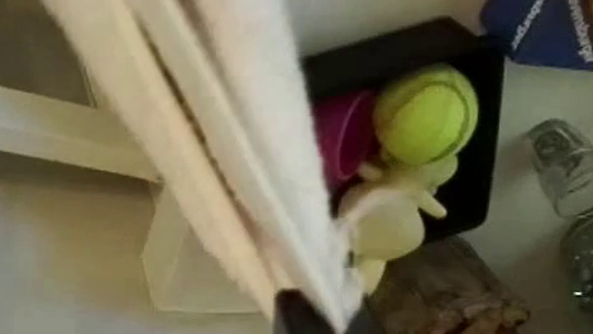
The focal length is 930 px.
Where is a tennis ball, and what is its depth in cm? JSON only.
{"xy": [427, 111], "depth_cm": 54.3}
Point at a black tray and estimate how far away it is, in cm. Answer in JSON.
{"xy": [354, 67], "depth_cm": 55.0}
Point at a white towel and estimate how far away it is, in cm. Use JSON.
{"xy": [264, 232], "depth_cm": 16.7}
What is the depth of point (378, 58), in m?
0.55
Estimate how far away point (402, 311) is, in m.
0.68
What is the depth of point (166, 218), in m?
0.71
